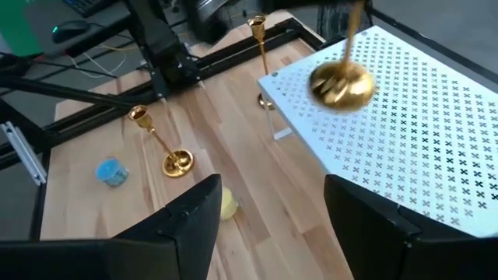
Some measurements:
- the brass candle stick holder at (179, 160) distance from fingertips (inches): 17
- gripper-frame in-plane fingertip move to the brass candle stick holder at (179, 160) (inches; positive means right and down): [-6, 7]
